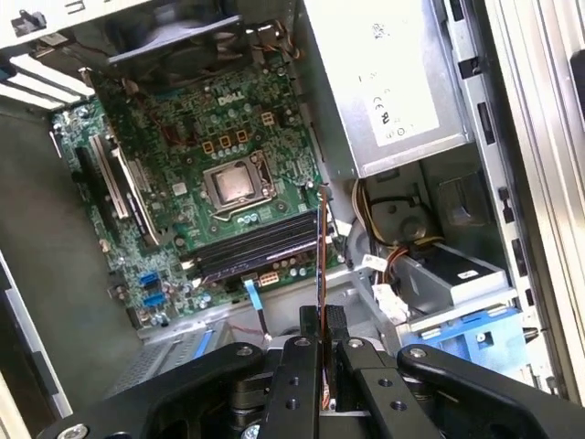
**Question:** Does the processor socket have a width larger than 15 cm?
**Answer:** Nope

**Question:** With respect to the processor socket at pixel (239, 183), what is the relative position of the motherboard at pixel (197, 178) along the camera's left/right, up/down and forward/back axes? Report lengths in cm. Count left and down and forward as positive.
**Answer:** (4.3, -0.5, 0.3)

